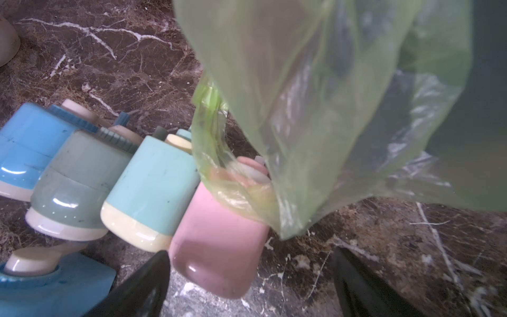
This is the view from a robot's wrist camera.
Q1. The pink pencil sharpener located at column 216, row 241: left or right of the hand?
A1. left

